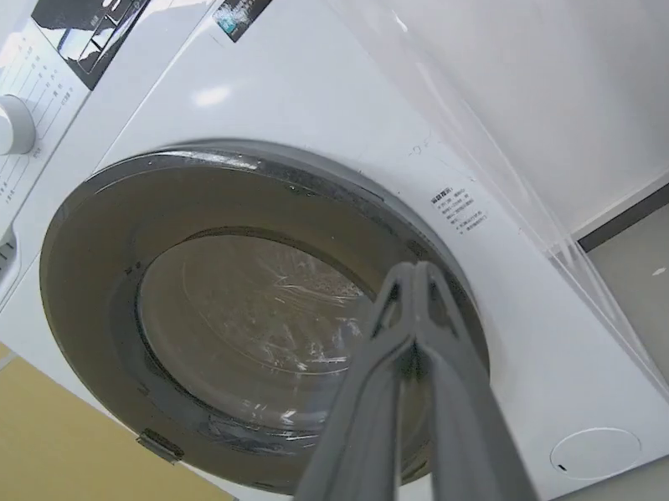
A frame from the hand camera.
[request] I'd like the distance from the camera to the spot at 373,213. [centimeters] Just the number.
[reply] 33.7
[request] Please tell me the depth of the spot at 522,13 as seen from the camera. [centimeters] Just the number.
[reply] 66.6
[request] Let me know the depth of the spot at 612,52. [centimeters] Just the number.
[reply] 65.5
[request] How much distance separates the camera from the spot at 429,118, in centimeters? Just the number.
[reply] 32.9
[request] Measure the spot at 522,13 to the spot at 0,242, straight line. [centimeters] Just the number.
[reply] 82.0
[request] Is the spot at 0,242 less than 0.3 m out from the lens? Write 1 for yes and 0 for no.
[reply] 0
